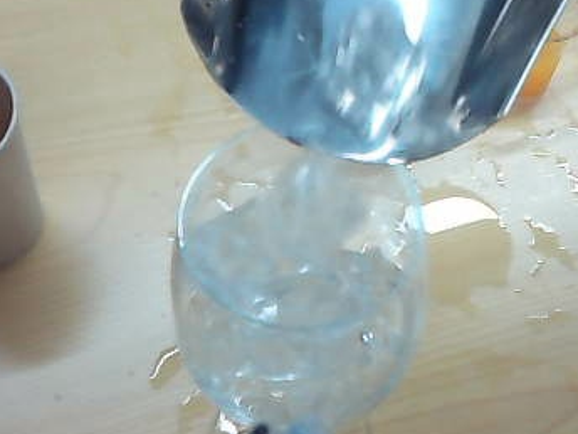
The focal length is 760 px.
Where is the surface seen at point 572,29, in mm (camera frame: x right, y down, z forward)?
(200, -132, 518)

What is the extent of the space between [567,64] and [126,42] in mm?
295

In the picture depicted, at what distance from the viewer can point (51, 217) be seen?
432 millimetres

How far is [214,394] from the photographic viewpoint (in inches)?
14.83

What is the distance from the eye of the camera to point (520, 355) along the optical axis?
0.39 m

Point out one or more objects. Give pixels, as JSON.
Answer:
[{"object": "goblet", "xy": [299, 301]}]

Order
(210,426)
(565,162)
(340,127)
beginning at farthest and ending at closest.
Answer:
1. (565,162)
2. (210,426)
3. (340,127)

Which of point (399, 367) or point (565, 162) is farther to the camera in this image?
point (565, 162)

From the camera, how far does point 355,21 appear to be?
0.681 ft

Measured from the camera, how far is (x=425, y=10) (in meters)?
0.21

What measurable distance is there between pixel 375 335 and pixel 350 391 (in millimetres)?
30

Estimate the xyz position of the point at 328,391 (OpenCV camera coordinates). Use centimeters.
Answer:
(2.0, 8.4, 38.0)

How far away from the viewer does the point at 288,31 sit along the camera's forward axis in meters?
0.21

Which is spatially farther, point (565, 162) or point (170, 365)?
point (565, 162)

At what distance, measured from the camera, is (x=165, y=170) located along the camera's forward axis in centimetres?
44.9

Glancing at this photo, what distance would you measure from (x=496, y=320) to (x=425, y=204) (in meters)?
0.08

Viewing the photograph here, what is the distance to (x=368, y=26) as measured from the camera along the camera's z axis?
208 mm

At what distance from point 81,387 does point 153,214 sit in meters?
0.10
